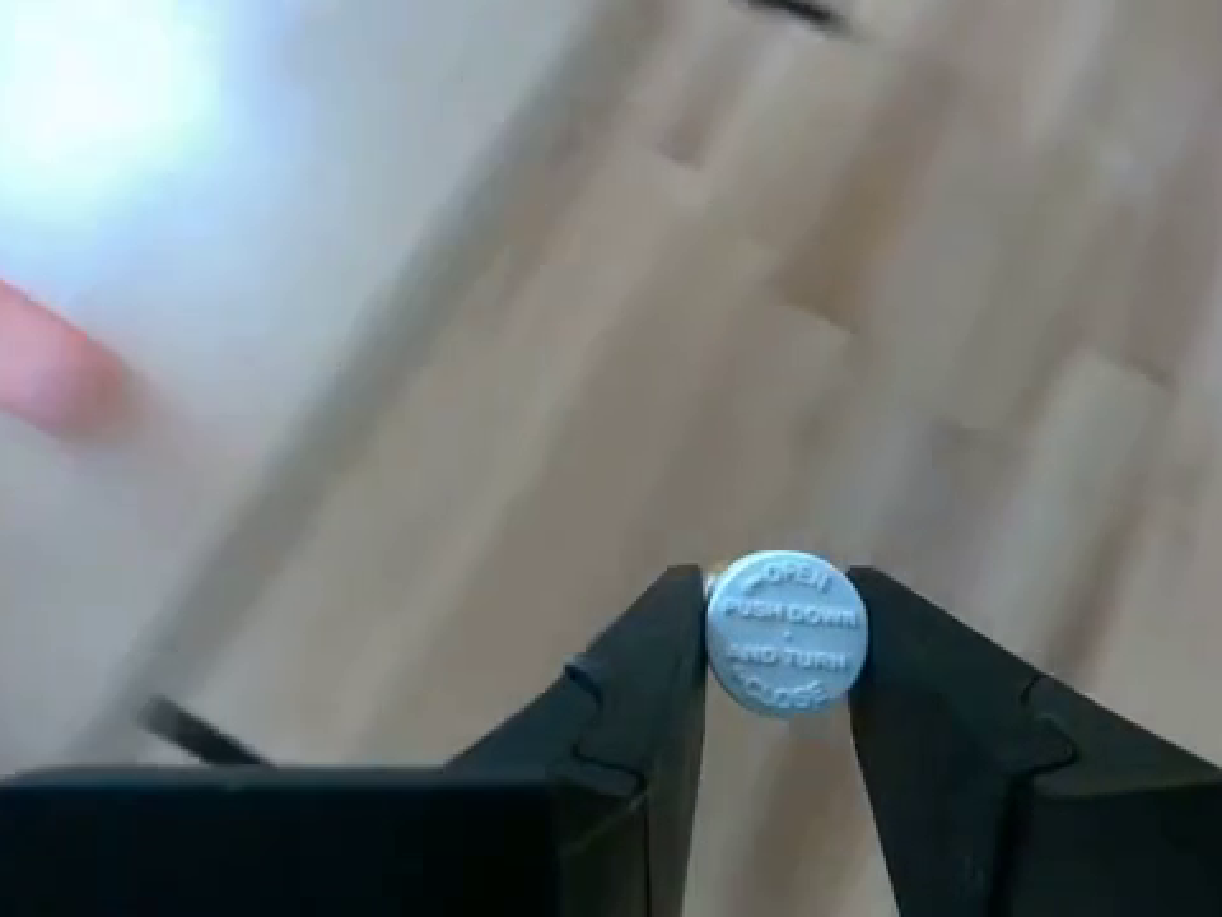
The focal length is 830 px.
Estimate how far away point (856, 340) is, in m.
0.336
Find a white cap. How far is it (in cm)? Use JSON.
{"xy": [785, 602], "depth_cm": 9.2}
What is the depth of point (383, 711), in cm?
29.9
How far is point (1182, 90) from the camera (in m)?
0.367
